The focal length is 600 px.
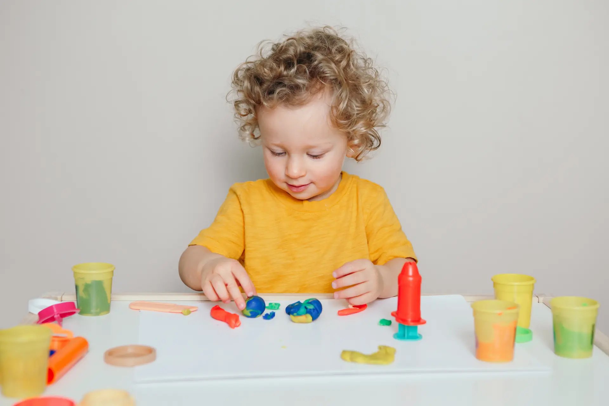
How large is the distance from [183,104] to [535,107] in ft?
3.01

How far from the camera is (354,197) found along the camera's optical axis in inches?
51.2

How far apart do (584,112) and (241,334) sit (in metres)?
1.21

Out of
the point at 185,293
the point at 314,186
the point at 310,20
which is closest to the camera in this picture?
the point at 185,293

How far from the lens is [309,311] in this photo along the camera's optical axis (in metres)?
0.85

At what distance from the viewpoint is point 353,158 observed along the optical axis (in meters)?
1.33

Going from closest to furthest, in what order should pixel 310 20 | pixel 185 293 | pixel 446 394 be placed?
pixel 446 394 < pixel 185 293 < pixel 310 20

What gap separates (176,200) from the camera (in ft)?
5.13

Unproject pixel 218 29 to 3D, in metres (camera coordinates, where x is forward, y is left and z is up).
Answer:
(1.52, 0.22, 0.44)

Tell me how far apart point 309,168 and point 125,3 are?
72 cm

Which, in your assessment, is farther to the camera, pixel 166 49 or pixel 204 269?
pixel 166 49

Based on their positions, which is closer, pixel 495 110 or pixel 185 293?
pixel 185 293

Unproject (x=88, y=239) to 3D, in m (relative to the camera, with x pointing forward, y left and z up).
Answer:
(1.57, 0.56, -0.10)

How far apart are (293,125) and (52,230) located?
2.68 ft

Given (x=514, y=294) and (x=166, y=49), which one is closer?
(x=514, y=294)

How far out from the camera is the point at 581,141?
5.22 ft

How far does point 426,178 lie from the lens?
1.60 meters

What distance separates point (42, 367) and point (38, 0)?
1.18 metres

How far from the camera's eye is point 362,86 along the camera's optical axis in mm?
1238

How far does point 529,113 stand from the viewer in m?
1.58

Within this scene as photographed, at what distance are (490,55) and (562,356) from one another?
1.02 m

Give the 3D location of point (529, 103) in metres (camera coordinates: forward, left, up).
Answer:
(1.58, -0.59, 0.26)

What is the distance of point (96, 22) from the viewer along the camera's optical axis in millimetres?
1498
